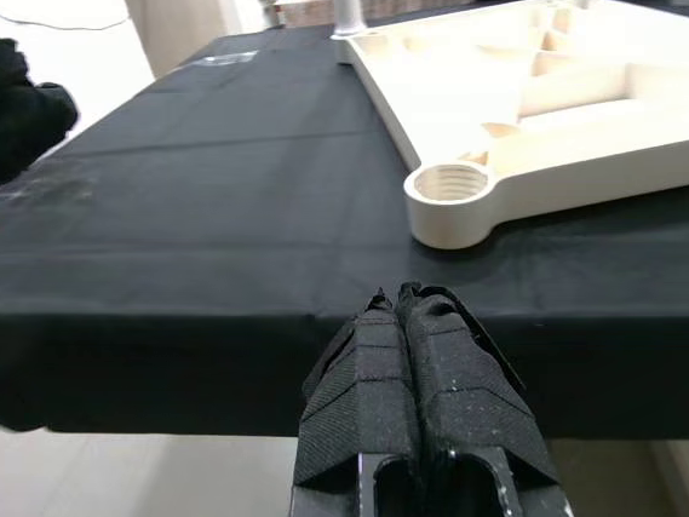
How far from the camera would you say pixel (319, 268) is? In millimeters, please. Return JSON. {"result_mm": 302}
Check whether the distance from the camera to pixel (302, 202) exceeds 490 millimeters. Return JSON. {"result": false}
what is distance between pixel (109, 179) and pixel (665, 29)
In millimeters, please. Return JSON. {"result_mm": 580}
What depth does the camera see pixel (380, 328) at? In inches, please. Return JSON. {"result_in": 3.1}
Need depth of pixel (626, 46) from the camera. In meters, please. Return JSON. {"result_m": 0.479}
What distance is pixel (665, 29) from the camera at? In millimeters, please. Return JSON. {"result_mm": 497}
